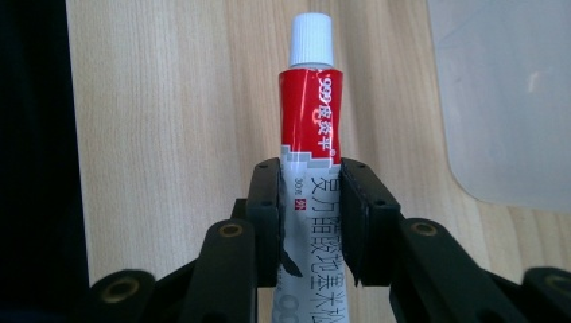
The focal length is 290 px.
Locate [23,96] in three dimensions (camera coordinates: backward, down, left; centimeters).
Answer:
(-15.7, -3.6, 14.1)

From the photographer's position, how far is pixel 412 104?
0.163 meters

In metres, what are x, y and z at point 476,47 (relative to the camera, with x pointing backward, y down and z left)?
(-0.167, -0.066, -0.110)

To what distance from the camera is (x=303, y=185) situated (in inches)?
3.71

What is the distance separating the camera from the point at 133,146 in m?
0.153

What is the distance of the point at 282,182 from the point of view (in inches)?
3.88

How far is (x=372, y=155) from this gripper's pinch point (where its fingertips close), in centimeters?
6.3

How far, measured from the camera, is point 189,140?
0.154 metres

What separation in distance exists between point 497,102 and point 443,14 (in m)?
0.060

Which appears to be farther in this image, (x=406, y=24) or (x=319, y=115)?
(x=406, y=24)

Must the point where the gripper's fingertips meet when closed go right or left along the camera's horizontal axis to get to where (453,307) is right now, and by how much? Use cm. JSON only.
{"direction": "right", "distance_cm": 1.9}

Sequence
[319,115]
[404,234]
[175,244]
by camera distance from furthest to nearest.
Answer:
1. [175,244]
2. [319,115]
3. [404,234]

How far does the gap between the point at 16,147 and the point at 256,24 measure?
0.477 feet

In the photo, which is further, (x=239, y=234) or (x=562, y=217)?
(x=562, y=217)

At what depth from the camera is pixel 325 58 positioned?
94 millimetres

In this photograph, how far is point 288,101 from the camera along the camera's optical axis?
9.5 cm

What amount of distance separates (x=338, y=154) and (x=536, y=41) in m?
0.163

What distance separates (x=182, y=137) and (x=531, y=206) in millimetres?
198

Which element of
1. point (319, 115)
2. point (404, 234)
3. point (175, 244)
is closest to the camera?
point (404, 234)

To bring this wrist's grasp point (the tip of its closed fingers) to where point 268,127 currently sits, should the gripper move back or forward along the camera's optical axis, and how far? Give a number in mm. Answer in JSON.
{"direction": "forward", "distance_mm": 45}

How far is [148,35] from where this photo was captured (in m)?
0.156

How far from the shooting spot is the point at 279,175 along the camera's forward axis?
10.0 cm

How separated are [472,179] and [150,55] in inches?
7.45

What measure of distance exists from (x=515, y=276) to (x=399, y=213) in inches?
5.57

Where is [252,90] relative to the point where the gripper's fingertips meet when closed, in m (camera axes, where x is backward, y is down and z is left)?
(-0.045, -0.047, 0.026)

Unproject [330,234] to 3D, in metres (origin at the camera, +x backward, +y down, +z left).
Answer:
(-0.094, 0.023, -0.015)
